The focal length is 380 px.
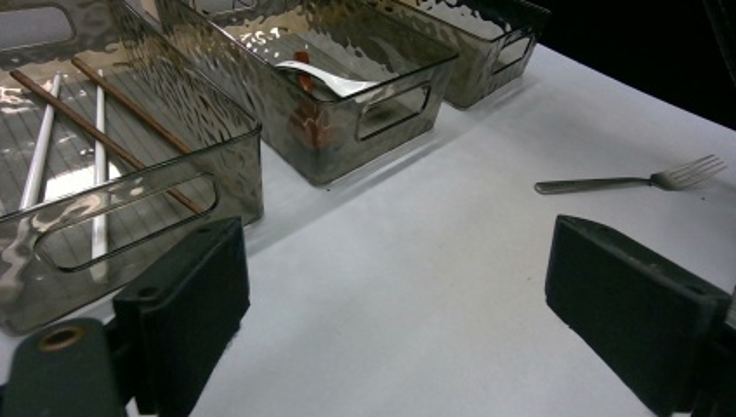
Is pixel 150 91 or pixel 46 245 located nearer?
pixel 46 245

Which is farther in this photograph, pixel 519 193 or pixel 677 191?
pixel 677 191

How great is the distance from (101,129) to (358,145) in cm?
20.4

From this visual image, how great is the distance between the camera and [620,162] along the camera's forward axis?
1.248 feet

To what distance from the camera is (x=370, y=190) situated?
0.992 ft

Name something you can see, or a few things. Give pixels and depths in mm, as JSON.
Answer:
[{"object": "table", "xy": [417, 261], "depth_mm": 261}, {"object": "fork", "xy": [634, 181], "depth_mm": 357}]

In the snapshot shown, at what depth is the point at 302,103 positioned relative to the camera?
0.25 meters

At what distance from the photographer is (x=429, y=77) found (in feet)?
0.99

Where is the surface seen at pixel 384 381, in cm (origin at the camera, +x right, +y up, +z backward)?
(0.9, -9.3, -20.4)

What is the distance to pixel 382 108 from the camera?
37.4 cm

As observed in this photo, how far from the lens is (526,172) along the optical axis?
0.35 metres

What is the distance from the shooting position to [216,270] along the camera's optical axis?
0.08 meters

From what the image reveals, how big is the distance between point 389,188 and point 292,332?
0.14 metres

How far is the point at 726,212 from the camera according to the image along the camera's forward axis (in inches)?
13.75

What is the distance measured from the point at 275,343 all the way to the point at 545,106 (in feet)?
1.29

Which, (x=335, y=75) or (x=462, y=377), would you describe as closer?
(x=462, y=377)

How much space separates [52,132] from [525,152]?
407mm

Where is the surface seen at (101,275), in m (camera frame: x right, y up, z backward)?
(-0.141, -0.035, -0.199)
